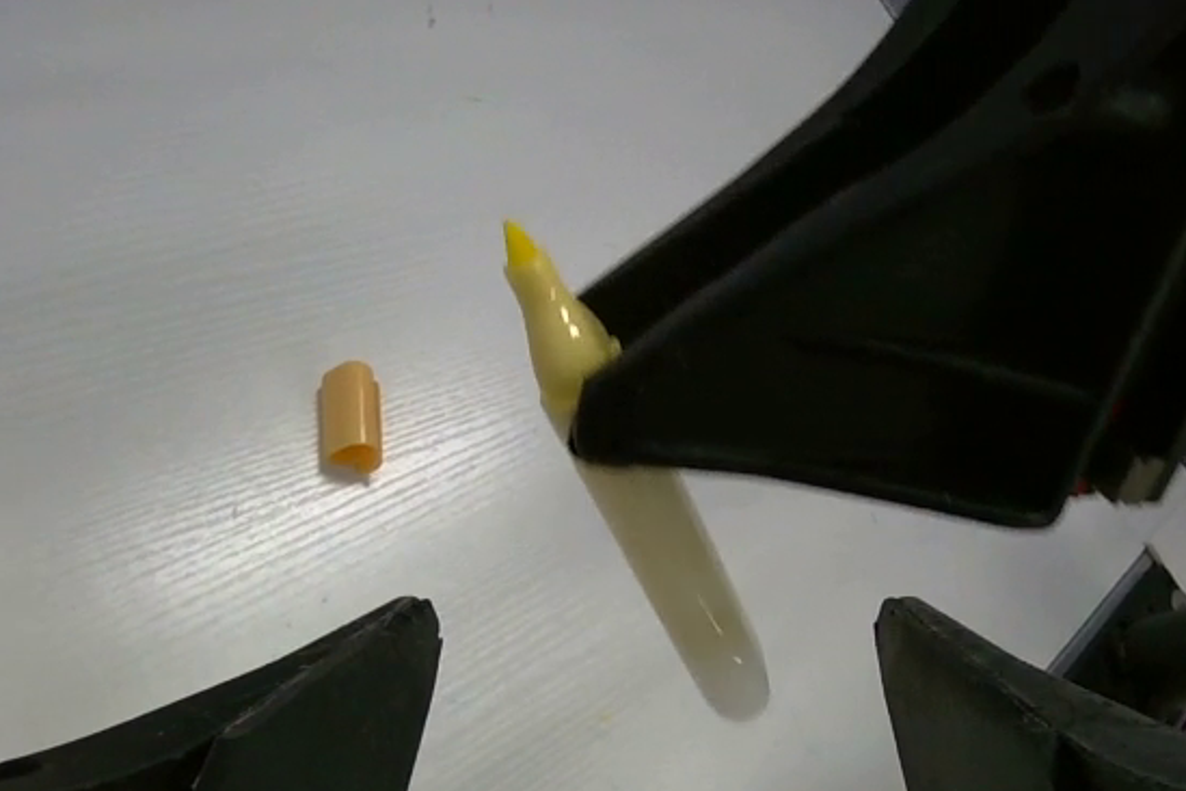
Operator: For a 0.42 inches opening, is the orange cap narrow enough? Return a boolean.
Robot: False
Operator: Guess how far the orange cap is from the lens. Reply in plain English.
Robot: Around 13.3 inches.
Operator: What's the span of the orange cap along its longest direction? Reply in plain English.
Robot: Approximately 1.9 inches.
